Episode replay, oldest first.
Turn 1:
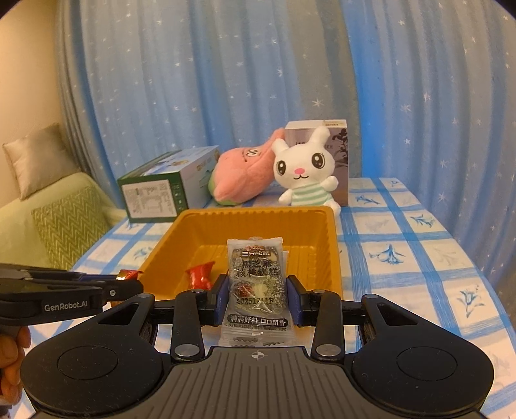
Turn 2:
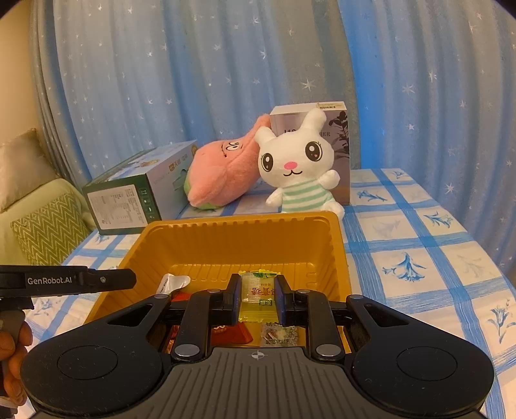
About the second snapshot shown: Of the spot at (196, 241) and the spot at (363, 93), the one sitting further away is the spot at (363, 93).
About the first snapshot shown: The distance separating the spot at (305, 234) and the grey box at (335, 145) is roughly 8.2 in.
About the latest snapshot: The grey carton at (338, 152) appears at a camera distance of 15.3 in.
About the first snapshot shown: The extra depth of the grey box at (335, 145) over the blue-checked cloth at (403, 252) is 4.1 in.
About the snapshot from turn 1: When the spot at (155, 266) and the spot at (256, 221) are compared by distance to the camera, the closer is the spot at (155, 266).
